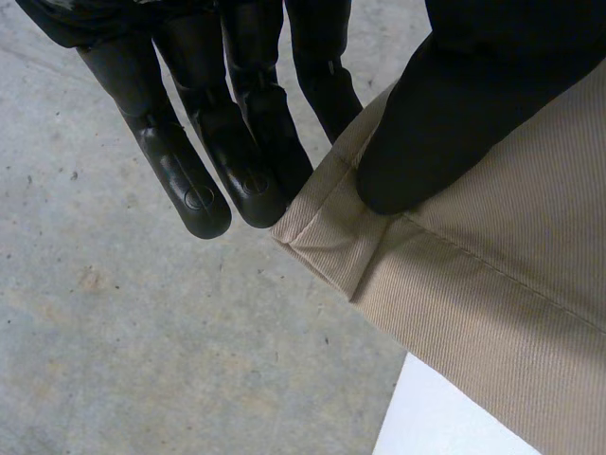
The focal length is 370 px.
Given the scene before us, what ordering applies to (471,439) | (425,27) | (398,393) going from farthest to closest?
(425,27) > (398,393) > (471,439)

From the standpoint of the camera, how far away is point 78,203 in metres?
0.49

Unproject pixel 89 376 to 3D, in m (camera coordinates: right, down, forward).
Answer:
(-0.267, 0.182, 0.459)

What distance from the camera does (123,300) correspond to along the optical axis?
18.55 inches

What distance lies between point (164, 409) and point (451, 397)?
1.111 feet

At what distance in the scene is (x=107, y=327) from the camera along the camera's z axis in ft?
1.53

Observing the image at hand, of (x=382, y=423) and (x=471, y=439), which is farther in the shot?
(x=382, y=423)

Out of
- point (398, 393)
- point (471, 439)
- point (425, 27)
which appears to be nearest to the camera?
point (471, 439)

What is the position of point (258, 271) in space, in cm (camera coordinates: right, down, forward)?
(-5.9, 5.2, 47.8)

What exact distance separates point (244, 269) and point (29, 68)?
409 millimetres

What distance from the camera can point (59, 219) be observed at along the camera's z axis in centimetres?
48.3

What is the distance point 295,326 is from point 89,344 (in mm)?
261

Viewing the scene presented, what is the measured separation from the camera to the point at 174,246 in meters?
0.48

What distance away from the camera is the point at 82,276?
0.47 m

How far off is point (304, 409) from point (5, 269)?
1.384 feet

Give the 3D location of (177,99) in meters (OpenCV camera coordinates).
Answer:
(-0.172, -0.179, 0.504)

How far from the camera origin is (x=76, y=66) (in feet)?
1.68

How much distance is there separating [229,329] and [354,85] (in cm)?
36.5

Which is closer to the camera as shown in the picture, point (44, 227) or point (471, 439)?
point (471, 439)

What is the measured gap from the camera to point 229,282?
0.47 metres

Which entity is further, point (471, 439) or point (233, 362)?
point (233, 362)

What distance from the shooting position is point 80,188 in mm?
489

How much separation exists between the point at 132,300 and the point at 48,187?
0.19 m
